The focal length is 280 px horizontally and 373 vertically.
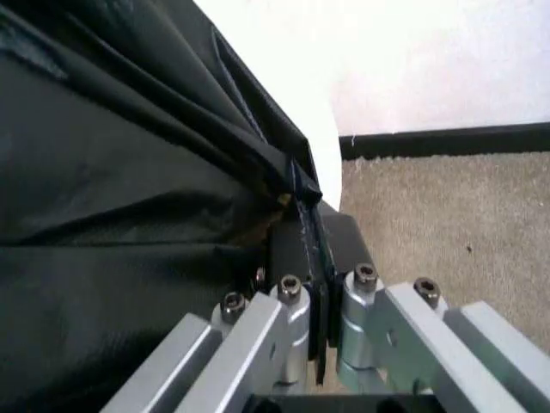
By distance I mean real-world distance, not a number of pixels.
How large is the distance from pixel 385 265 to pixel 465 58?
11.09 inches

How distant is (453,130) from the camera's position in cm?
52.3

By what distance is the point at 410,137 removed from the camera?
55.4cm

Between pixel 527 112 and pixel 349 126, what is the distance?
0.296 meters

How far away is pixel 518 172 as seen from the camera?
51.2 cm

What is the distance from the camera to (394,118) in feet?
1.752

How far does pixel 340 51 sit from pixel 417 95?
153 mm

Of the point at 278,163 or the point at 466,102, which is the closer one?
the point at 278,163

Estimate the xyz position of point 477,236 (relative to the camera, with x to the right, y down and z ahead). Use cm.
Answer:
(36.6, 3.7, 48.7)

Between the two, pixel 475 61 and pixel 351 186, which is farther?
pixel 351 186

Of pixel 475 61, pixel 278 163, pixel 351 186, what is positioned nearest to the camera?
pixel 278 163

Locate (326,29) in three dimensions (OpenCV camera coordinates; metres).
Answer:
(0.088, -0.213, 0.441)

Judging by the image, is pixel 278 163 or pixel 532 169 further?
pixel 532 169

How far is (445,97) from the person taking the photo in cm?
48.0

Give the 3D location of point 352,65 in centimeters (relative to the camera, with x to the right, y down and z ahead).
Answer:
(14.0, -18.3, 47.5)

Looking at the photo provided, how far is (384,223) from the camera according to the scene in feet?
1.786

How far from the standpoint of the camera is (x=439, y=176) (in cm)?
55.2

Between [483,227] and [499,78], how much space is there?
7.43 inches

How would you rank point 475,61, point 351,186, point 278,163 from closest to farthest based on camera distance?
1. point 278,163
2. point 475,61
3. point 351,186

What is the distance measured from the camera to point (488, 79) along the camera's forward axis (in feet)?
1.451

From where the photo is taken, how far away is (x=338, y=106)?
0.541 metres

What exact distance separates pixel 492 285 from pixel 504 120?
22.1cm

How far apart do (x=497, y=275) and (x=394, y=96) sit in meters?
0.283
